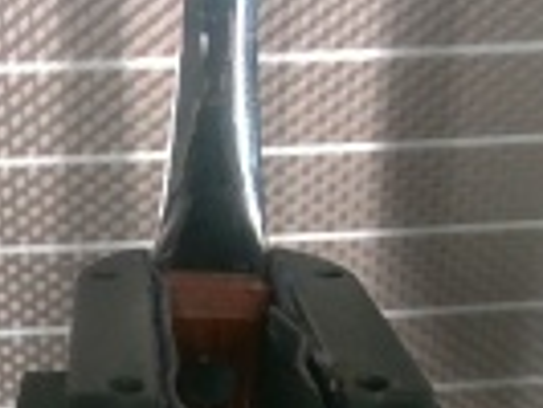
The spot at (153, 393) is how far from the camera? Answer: Estimated at 7.3 cm.
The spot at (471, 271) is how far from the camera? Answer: Estimated at 13.9 cm.
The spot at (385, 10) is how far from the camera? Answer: Estimated at 12.4 cm.
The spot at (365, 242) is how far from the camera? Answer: Estimated at 13.4 cm.
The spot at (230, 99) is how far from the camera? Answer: Estimated at 9.4 cm.
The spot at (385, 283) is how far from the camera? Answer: Estimated at 13.7 cm.
